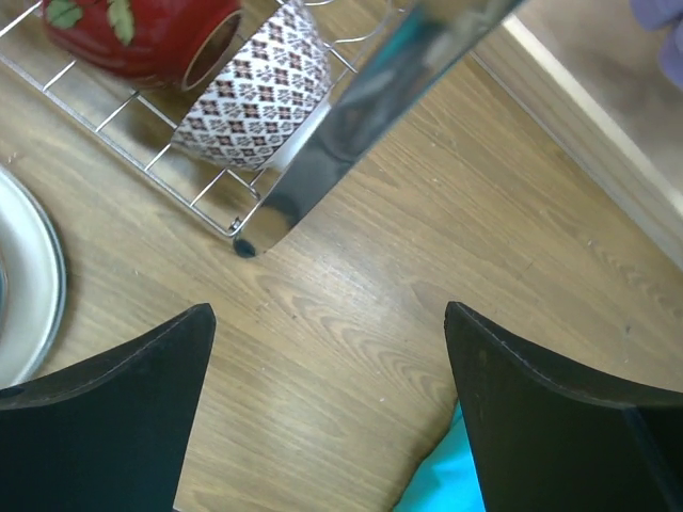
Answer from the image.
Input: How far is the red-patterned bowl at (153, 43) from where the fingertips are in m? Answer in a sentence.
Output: From the end effector fingertips to the red-patterned bowl at (153, 43) it is 0.170 meters.
